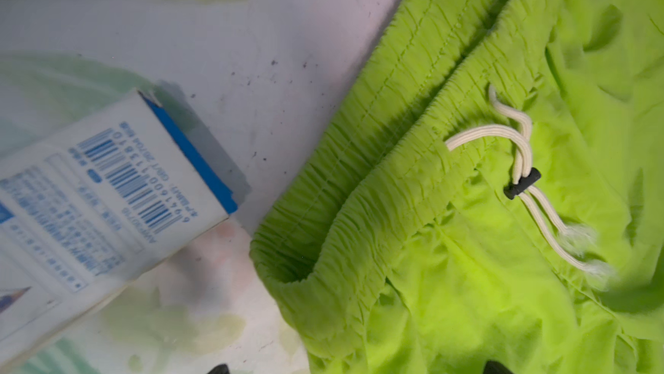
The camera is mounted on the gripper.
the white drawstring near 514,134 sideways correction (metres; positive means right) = +0.094
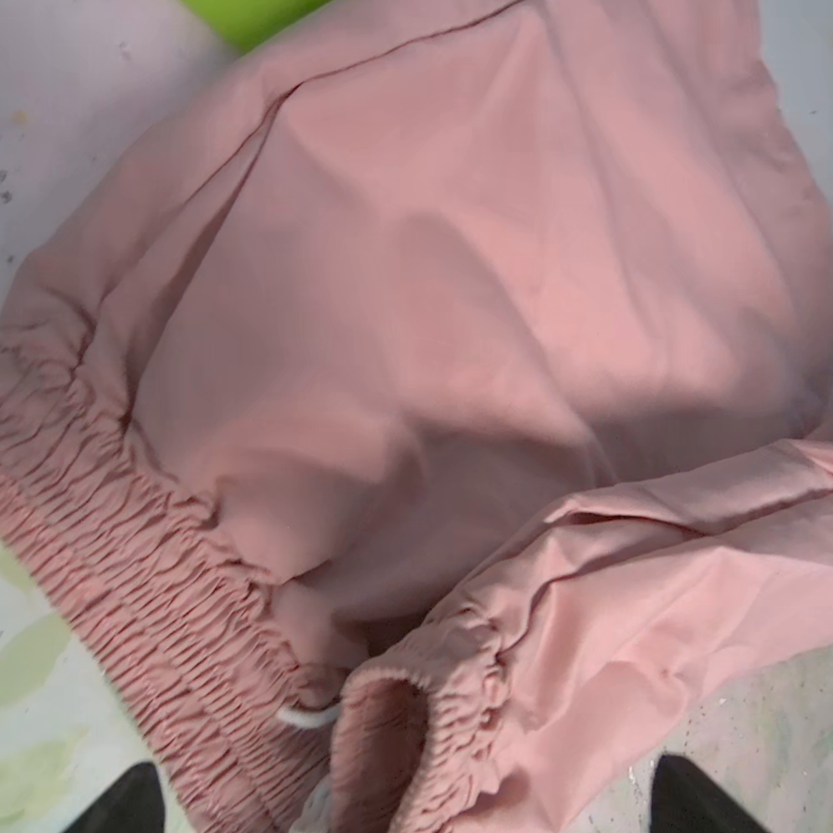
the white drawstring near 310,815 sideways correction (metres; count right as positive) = -0.031
